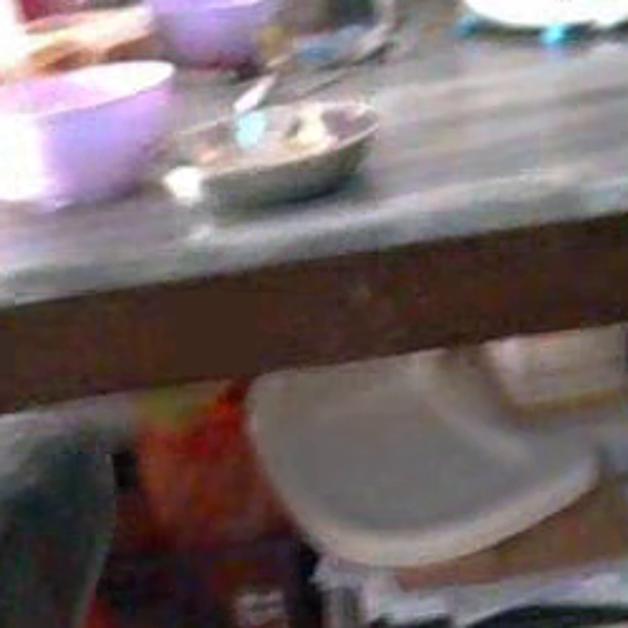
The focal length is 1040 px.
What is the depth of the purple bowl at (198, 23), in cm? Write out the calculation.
True size ≈ 10.1 cm
Endpoints: (157, 23), (268, 23)
Apparent size = 268 - 157 = 111 px
Depth = focal length × true size / apparent size = 1040 × 10.1 / 111 = 94.6 cm
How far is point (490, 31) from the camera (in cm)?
95.4
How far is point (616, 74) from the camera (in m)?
0.74
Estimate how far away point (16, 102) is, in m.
0.68
